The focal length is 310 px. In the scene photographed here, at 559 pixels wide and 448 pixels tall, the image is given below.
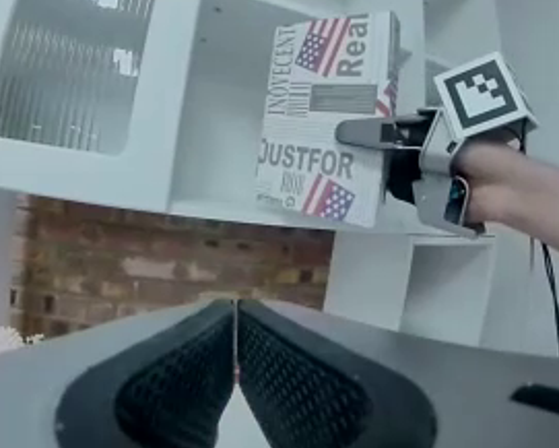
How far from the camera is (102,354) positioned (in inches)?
2.97

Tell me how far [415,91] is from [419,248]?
0.463 m

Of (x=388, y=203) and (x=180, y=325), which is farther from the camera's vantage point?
(x=388, y=203)

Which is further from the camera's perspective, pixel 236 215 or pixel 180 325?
pixel 236 215

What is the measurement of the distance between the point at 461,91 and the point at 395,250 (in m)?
0.359

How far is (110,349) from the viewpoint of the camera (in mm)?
78

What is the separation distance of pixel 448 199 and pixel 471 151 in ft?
0.161

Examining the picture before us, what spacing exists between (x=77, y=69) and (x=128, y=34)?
7.8cm

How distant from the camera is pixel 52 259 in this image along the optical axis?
583 mm

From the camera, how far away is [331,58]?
35.8cm

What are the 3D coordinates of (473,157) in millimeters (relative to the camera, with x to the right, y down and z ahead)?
(175, -52, 259)

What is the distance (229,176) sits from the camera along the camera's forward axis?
0.631 metres

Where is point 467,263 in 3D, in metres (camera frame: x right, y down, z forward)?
(0.437, 0.105, 0.705)

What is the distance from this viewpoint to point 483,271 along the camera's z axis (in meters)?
0.667

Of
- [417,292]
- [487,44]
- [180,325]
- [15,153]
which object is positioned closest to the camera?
[180,325]

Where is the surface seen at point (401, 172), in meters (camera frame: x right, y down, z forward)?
(0.139, -0.055, 0.347)

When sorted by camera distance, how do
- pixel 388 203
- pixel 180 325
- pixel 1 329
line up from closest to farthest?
pixel 180 325, pixel 1 329, pixel 388 203

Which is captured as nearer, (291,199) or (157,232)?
(291,199)

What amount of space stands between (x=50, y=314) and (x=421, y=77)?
0.909 meters

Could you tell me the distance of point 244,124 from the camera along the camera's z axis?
2.044ft

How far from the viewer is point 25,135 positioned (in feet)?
0.920

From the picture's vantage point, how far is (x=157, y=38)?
309 mm

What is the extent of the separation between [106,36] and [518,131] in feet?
1.483
